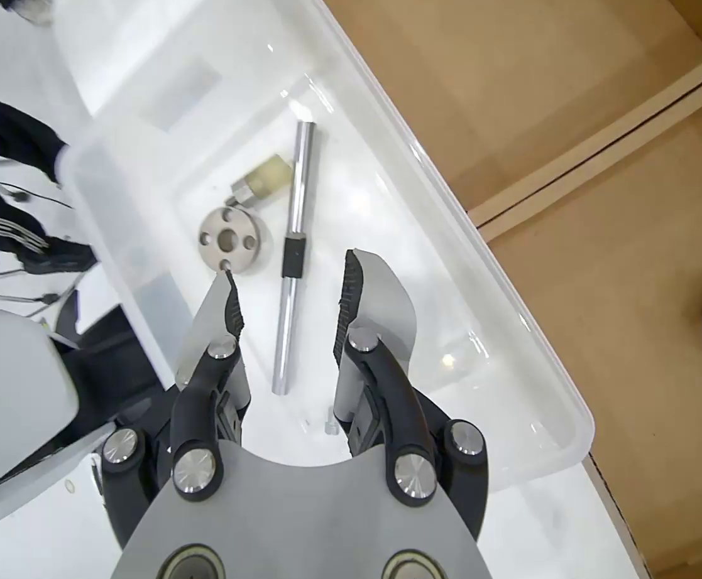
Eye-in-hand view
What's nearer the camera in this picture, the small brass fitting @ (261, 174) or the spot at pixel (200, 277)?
small brass fitting @ (261, 174)
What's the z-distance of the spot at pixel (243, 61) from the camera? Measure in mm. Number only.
227
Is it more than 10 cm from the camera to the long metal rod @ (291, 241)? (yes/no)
Yes
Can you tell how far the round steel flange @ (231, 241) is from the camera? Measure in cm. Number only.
24.1
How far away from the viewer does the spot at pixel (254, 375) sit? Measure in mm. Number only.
276
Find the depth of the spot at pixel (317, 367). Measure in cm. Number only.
26.4
